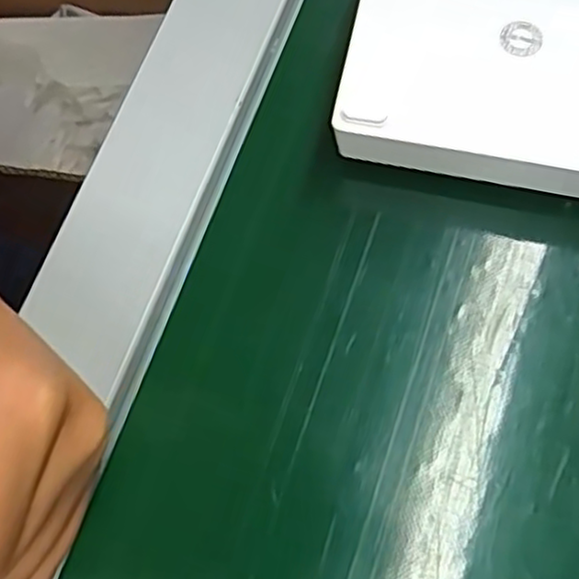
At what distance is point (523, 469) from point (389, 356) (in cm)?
4.9

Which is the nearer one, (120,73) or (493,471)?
(493,471)

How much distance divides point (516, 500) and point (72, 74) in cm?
95.9

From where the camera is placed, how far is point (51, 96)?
1.029 metres

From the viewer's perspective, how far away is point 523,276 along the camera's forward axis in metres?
0.227

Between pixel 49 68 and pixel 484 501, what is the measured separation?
97.0 cm

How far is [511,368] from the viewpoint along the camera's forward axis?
0.722 feet

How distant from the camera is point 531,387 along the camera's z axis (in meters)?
0.218

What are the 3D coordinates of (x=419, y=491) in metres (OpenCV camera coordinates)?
(0.037, 0.058, 0.213)

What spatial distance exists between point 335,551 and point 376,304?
0.241 ft

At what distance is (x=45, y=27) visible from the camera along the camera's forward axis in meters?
1.005

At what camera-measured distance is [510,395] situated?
218mm

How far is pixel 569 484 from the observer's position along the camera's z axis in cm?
20.9

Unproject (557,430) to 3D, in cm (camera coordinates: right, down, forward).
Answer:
(7.8, 4.0, 21.4)

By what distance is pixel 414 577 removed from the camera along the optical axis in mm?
206

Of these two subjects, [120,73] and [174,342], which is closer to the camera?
[174,342]

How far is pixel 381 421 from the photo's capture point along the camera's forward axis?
0.219m

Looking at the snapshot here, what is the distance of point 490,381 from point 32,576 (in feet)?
0.443

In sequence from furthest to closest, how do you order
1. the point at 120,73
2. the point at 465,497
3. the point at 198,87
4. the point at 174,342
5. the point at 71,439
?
the point at 120,73 → the point at 198,87 → the point at 174,342 → the point at 465,497 → the point at 71,439

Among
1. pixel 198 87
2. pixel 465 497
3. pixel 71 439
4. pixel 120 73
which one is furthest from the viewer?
pixel 120 73

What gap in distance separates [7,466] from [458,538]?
12.4 centimetres

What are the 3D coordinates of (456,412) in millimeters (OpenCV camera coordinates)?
(49, 36, 218)
